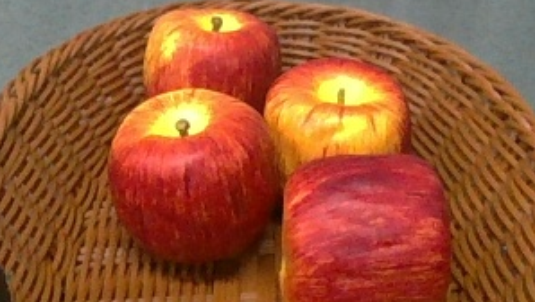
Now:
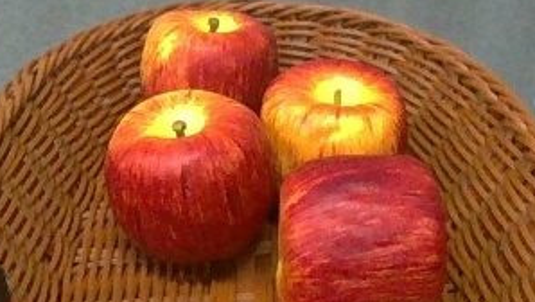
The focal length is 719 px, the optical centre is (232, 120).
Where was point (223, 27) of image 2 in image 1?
[226, 27]
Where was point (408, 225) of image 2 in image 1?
[412, 225]
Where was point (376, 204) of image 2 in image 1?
[380, 203]
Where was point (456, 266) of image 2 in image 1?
[460, 266]
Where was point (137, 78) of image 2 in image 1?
[140, 77]
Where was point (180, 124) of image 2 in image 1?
[183, 123]
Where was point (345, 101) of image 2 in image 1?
[348, 100]
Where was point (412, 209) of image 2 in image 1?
[416, 209]
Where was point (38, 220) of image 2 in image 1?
[41, 219]
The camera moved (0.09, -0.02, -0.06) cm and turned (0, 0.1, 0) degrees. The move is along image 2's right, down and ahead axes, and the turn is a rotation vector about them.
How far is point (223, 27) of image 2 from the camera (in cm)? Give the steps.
In image 1: (226, 27)
Lens distortion: small
With the camera's turn undone = (226, 27) rotated by (0, -0.1, 0) degrees = (225, 27)
Parallax in x = 225 - 223 = 2 px, too small to triangulate
Depth ~ 36.2 cm
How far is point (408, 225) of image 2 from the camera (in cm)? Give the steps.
In image 1: (412, 225)
Lens distortion: small
With the camera's turn undone = (412, 225) rotated by (0, -0.1, 0) degrees = (411, 225)
Parallax in x = 411 - 408 = 3 px, too small to triangulate
Depth ~ 24.5 cm
